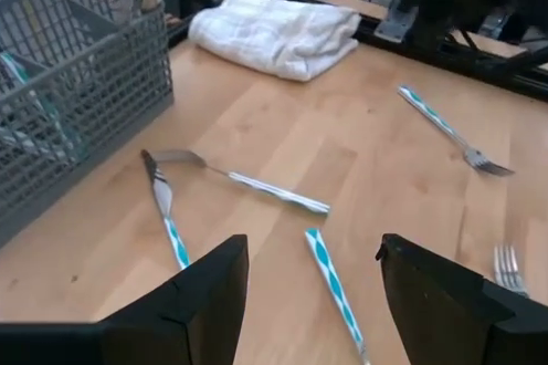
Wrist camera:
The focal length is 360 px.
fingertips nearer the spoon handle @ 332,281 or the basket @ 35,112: The spoon handle
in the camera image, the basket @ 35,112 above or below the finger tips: Above
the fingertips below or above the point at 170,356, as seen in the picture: Above
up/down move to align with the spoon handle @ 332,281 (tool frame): Down 13.7 cm
